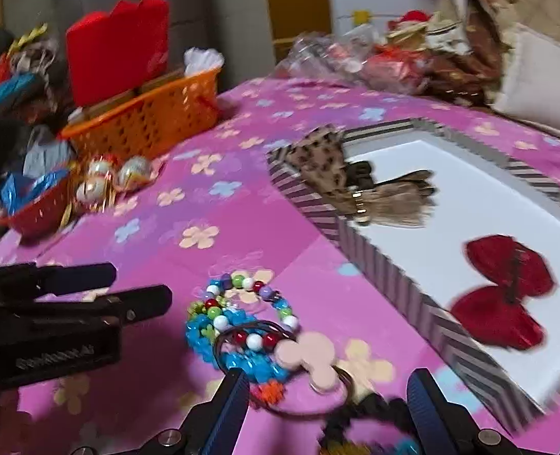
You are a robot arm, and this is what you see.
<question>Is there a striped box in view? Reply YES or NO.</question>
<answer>YES</answer>
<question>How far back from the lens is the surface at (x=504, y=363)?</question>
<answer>13.8 cm</answer>
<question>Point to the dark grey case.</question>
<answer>no dark grey case in view</answer>
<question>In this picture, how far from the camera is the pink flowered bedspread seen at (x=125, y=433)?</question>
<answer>14.7 cm</answer>
